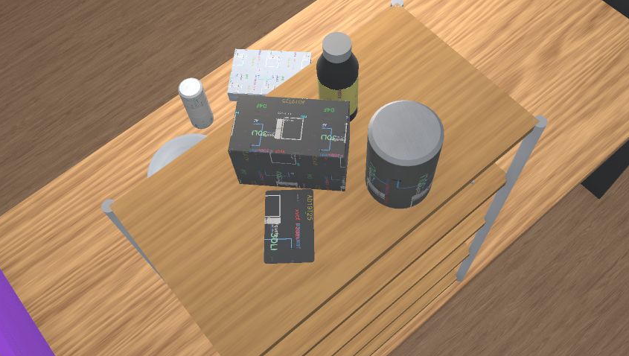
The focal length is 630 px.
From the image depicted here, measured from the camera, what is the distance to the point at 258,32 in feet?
8.072

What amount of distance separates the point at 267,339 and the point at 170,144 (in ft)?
2.843

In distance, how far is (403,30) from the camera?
801 millimetres

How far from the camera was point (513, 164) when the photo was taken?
2.693 feet

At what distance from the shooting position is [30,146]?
2278mm

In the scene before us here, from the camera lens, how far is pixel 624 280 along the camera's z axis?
1.956 m

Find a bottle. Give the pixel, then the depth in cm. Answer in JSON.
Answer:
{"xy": [338, 71], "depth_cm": 65.8}

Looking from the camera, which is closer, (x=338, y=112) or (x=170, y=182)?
(x=338, y=112)

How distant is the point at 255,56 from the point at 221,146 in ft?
2.616

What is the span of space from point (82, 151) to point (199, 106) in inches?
41.78

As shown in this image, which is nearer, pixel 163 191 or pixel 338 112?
pixel 338 112

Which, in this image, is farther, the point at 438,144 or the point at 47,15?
the point at 47,15

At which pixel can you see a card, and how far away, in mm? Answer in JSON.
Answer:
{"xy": [289, 226], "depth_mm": 689}

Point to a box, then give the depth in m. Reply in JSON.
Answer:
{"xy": [290, 142], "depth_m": 0.646}

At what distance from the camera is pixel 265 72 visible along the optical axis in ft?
4.835

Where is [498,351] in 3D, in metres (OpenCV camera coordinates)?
(0.548, 0.516, 1.879)

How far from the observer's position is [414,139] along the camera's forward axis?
1.983 ft

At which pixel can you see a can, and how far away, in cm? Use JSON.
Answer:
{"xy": [403, 153], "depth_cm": 59.9}

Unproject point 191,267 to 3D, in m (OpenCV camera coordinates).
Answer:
(-0.131, 0.096, 0.674)

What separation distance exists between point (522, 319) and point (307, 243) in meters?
1.441

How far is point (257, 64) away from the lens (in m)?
1.485
